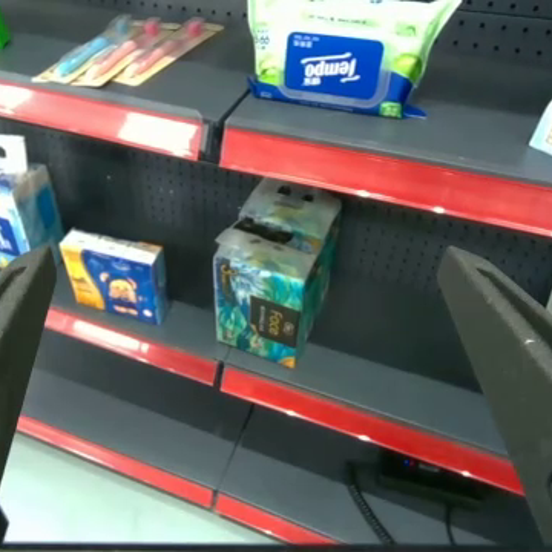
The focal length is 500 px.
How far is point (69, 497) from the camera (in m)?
1.014
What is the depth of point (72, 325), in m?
0.818
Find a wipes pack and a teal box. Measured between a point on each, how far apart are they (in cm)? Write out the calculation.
Wipes pack: at (341, 48), depth ≈ 48.2 cm
Teal box: at (6, 200), depth ≈ 76.4 cm
Difference across the image ≈ 44.9 cm
Depth difference = 76.4 − 48.2 = 28.2 cm
Distance = √(difference across the image² + depth difference²) = √(44.9² + 28.2²) = 53.0 cm
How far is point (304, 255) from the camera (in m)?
0.658
